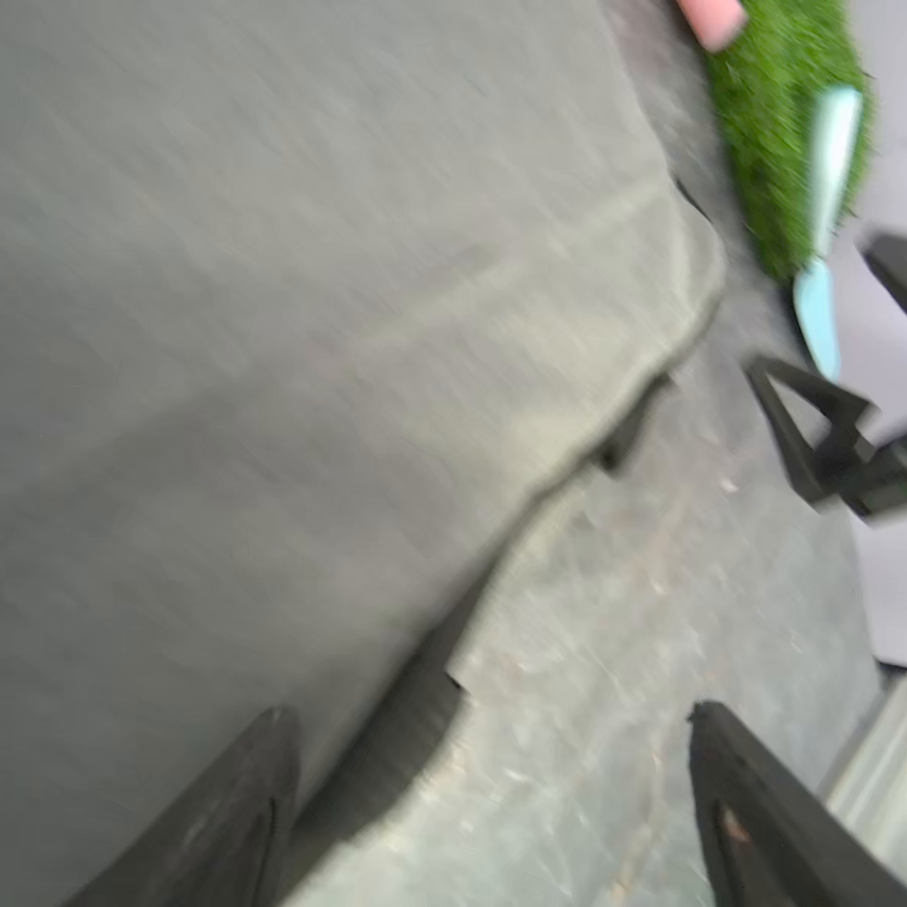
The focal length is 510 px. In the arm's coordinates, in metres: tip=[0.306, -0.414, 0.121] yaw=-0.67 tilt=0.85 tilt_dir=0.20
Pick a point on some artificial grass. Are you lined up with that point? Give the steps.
Artificial grass: pixel (790, 54)
Spot straight below the gripper: (306, 637)
Error right in the picture ≈ 0.284 m
Error up in the picture ≈ 0.327 m
Picture right, in the arm's axes = (cos(yaw), sin(yaw)) = (cos(-0.67), sin(-0.67)) = (0.784, -0.621)
Picture up, in the arm's axes = (-sin(yaw), cos(yaw)) = (0.621, 0.784)
Move = error right × picture right + error up × picture up = 0.284 × (0.784, -0.621) + 0.327 × (0.621, 0.784) = (0.426, 0.080) m
Target = tip + move = (0.306, -0.414) + (0.426, 0.080) = (0.732, -0.334) m
Length of the move = √(0.426² + 0.080²) = 0.433 m
Lined up (within 0.02 m)? 0.433 ≥ 0.02, so no
